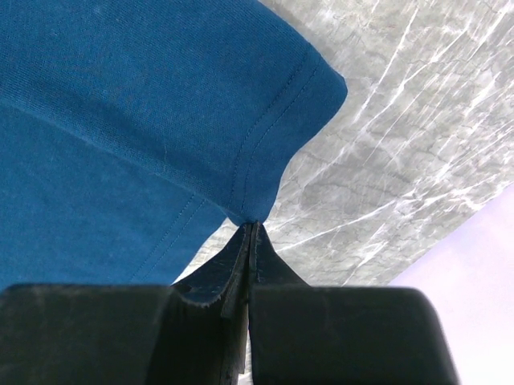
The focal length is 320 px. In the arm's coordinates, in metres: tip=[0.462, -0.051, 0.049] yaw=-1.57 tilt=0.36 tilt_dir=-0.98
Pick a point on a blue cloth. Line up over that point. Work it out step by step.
Blue cloth: pixel (156, 116)
Spot straight below the gripper: (245, 211)
Gap right in the picture ~ -0.032 m
Gap up in the picture ~ 0.051 m
Picture right, in the arm's axes = (cos(yaw), sin(yaw)) = (cos(-1.57), sin(-1.57)) = (0.001, -1.000)
Picture up, in the arm's axes = (-sin(yaw), cos(yaw)) = (1.000, 0.001)
Move = gap right * picture right + gap up * picture up = -0.032 * (0.001, -1.000) + 0.051 * (1.000, 0.001) = (0.051, 0.032) m
Goal = tip + move = (0.462, -0.051) + (0.051, 0.032) = (0.513, -0.019) m
Length of the move = sqrt(0.051**2 + 0.032**2) = 0.060 m
Lined up already (within 0.02 m)? 0.060 >= 0.02, so no
